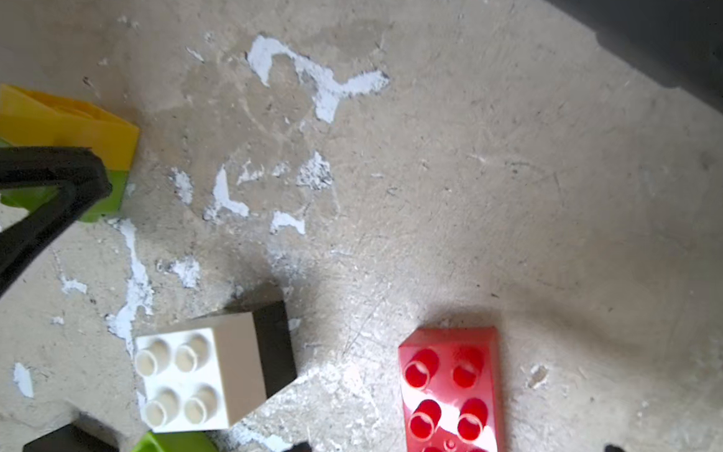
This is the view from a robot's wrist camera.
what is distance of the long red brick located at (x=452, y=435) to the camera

5.4 inches

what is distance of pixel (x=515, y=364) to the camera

5.7 inches

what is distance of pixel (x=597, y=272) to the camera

5.1 inches

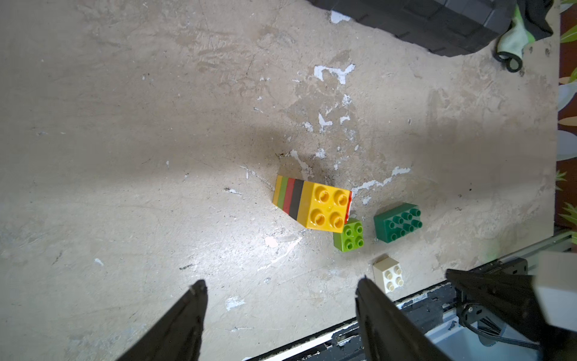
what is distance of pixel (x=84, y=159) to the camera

7.0 inches

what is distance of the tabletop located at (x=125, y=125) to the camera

7.4 inches

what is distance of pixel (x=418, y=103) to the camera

11.9 inches

